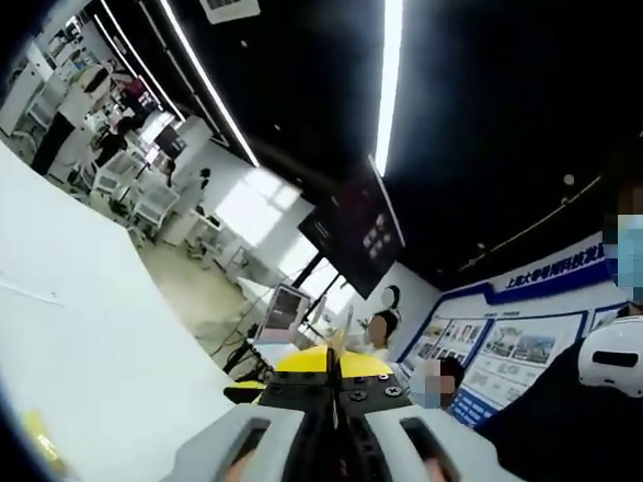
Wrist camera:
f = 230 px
Q1. camera to the dark screen at pixel <356, 229> distance pls
No need to be exact.
A1. About 0.8 m.

Q2. Estimate the true distance between the surface at <358, 308> and the dark screen at pixel <356, 229>. No need to be exact.
A2. About 3.9 m.

Q3. From the camera's point of view, how much farther is the surface at <358, 308> than the surface at <162, 197>? No need to be exact.
A3. About 2.0 m.

Q4. How far off is the surface at <413, 291> from whoever took this picture? No need to be exact.
A4. About 4.4 m.

